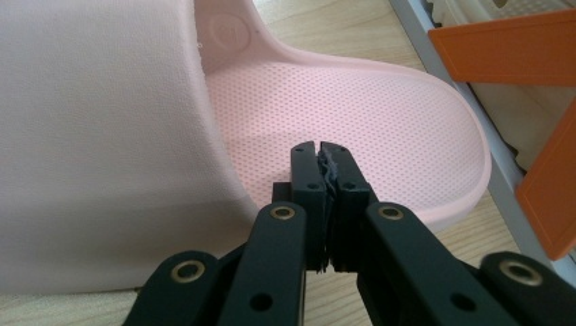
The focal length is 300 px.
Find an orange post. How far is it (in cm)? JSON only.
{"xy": [516, 50], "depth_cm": 13.9}
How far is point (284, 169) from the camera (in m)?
0.10
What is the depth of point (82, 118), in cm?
6.2
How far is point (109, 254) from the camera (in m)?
0.09
